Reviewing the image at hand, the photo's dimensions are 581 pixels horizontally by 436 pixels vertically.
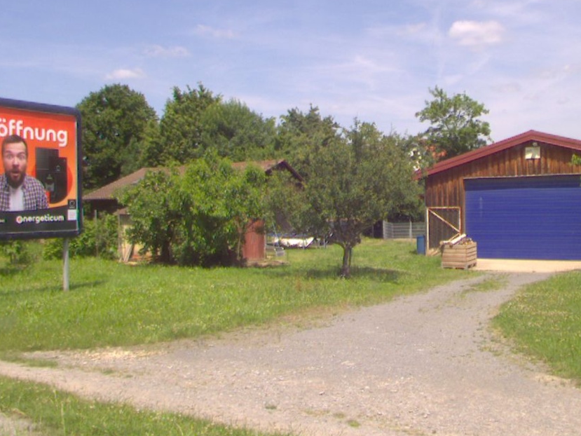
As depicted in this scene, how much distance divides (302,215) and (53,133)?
6418 millimetres

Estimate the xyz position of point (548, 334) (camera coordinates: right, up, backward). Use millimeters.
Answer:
(3861, -1676, -10010)

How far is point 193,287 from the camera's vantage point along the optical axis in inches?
639

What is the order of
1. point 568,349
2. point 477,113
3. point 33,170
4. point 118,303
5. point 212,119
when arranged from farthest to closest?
1. point 477,113
2. point 212,119
3. point 33,170
4. point 118,303
5. point 568,349

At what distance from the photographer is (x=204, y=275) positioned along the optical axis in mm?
19211

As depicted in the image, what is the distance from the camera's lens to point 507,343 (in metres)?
10.2

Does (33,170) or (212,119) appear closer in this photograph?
(33,170)

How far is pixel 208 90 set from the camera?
186ft

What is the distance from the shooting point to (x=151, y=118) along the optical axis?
219 feet

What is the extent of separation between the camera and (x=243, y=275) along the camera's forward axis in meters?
19.6

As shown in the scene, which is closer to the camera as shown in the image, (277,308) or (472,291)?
(277,308)

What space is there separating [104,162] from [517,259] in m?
40.2

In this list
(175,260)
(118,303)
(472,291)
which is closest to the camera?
(118,303)

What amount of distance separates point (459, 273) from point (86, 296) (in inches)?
520

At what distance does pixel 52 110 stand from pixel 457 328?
32.6ft

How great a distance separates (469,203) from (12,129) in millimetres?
18917

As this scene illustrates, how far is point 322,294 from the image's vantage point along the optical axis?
1595 centimetres

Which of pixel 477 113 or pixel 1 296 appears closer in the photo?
pixel 1 296

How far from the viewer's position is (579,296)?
14.2 metres

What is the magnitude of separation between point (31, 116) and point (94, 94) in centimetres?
4879

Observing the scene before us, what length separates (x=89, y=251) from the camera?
2732cm

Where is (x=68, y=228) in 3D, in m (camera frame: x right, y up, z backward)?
(-5.01, -0.22, -16.17)

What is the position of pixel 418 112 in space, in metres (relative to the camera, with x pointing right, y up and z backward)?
(11.35, 9.00, -60.30)
